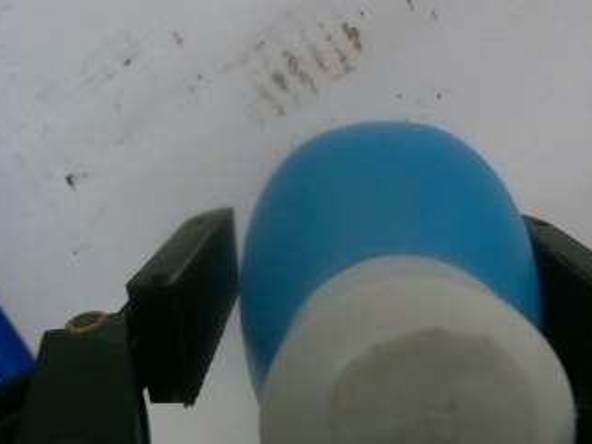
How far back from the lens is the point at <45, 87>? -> That's 9.3 inches.
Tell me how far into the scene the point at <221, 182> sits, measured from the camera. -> Estimated at 9.1 inches.
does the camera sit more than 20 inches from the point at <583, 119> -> no
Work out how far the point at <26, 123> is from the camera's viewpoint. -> The point at <26, 123> sits about 9.5 inches away.
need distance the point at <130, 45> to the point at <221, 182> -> approx 3.5 inches
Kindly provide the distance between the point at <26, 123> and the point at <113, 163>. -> Somewhere around 2.2 inches.
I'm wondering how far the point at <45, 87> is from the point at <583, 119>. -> Approximately 11.7 inches.
